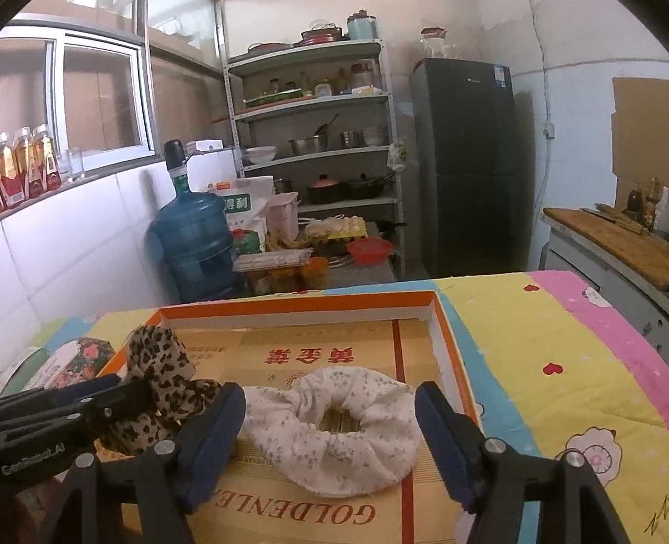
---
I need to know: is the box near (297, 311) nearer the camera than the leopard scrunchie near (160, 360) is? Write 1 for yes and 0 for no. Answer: 0
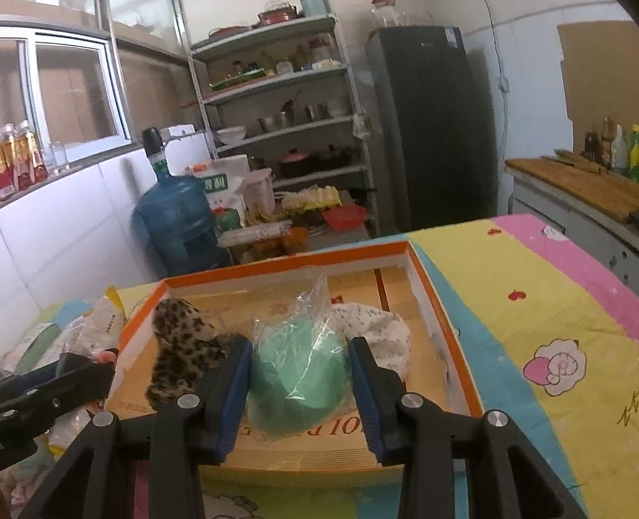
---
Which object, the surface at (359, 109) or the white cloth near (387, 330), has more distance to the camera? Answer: the surface at (359, 109)
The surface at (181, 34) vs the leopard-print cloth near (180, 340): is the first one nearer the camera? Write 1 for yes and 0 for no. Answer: 0
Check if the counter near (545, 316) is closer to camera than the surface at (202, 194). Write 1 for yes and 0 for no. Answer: 1
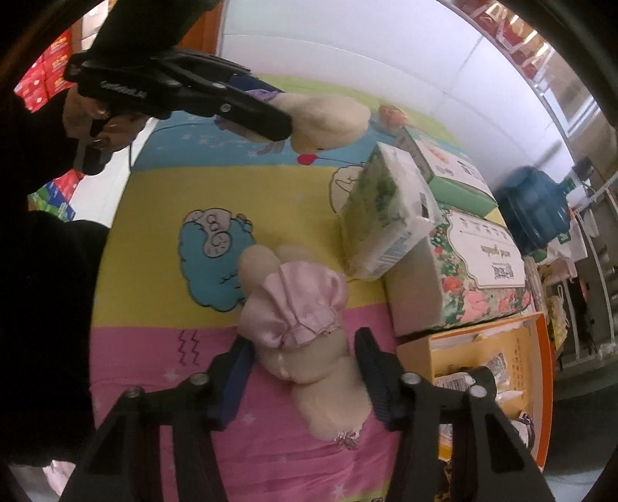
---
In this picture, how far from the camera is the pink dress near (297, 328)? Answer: ~99 mm
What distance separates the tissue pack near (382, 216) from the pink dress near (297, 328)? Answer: ~70 mm
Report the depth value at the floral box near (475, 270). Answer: ~117 mm
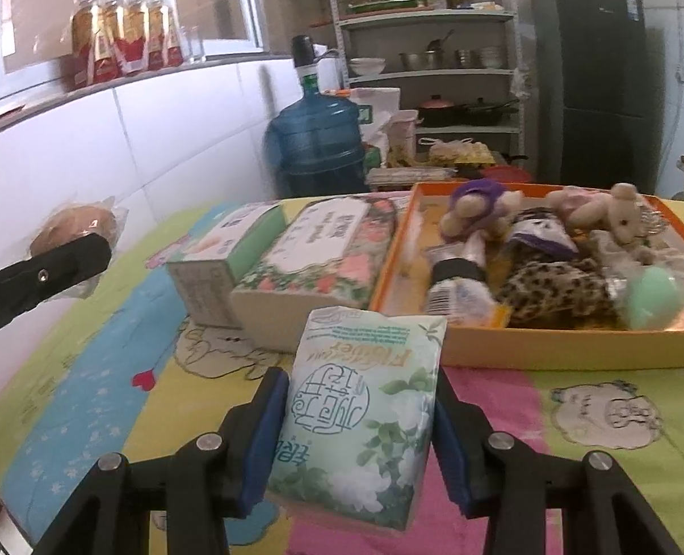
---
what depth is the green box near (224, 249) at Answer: ~236 mm
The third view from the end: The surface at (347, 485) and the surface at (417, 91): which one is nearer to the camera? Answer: the surface at (347, 485)
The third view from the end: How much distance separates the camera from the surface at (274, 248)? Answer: ~1013 mm
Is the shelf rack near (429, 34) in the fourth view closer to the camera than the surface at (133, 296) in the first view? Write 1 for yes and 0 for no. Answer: 0
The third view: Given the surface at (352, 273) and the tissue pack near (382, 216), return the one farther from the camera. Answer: the surface at (352, 273)
